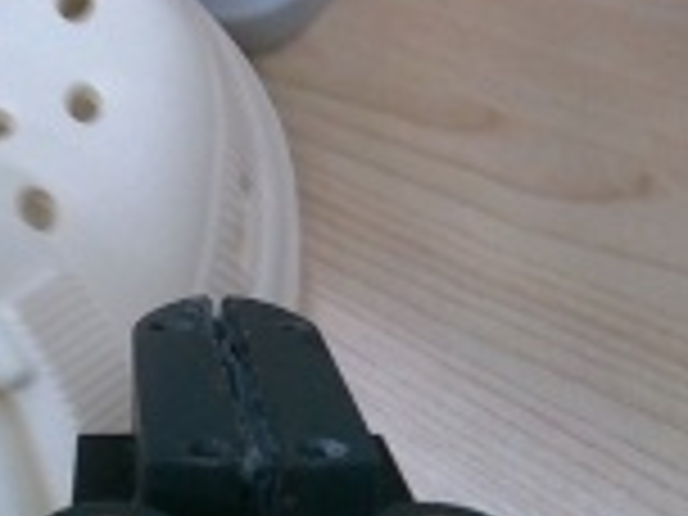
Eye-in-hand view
(1) how far is it pixel (x=423, y=427) to pixel (x=323, y=278)
[millimeters] A rough figure will do.
Solution: 38 mm
(2) Tell me which of pixel (x=305, y=110) and pixel (x=491, y=500) is more distant from the lens.
Solution: Pixel (x=305, y=110)
(3) Tell me if pixel (x=509, y=377) is nearer to the camera than 100 mm.
Solution: No
(4) What's the depth of pixel (x=323, y=278) in this frame? [millimeters] A rough figure will do.
Solution: 208 mm
(5) what's the real distance pixel (x=305, y=110) to pixel (x=269, y=364)
[millimeters] A rough figure will do.
Solution: 143 mm
(6) Identify whichever of pixel (x=405, y=396) and pixel (x=269, y=364) lies farther from the camera.
Solution: Pixel (x=405, y=396)
(7) Report the depth value at pixel (x=423, y=427). [millimeters] A rough figure will do.
Solution: 191 mm
(8) Compute the norm of the vector from pixel (x=509, y=377) to pixel (x=405, y=396). [millimeters] A rough figure will do.
Solution: 20 mm
